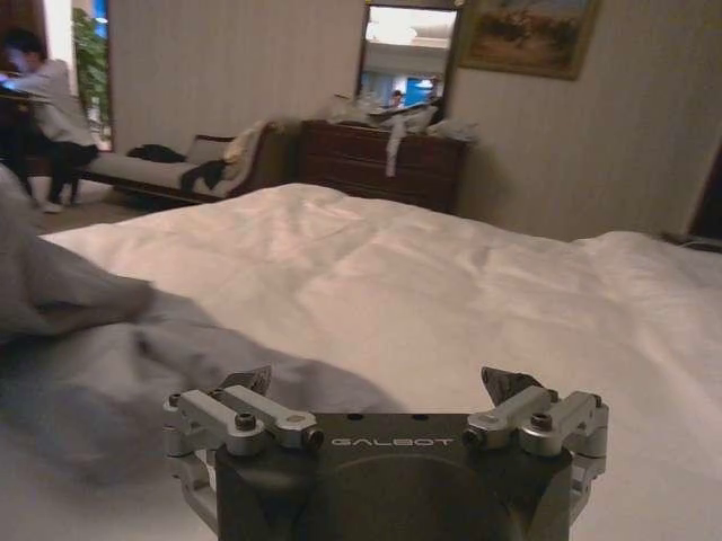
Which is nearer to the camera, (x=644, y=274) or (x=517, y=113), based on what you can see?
(x=644, y=274)

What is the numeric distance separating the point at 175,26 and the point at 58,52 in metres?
1.484

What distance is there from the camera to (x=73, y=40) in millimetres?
4457

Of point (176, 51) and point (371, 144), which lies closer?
point (371, 144)

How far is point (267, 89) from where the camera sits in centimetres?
363.5

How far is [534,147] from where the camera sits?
3189mm

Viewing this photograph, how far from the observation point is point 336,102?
3.094 m

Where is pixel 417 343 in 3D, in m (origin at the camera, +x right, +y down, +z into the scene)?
(0.081, 0.091, 0.573)

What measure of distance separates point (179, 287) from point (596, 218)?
3279 mm

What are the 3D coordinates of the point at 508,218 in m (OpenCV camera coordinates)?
(1.168, -0.422, 3.370)

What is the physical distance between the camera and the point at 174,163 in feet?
11.598

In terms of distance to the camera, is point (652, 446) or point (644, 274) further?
point (644, 274)

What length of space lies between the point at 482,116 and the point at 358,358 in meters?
3.121

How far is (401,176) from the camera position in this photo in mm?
3035

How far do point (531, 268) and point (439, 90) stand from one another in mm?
2592

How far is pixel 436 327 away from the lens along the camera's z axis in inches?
24.14

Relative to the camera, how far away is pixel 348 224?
1.171m

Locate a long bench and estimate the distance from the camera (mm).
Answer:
(168,173), 3287 mm
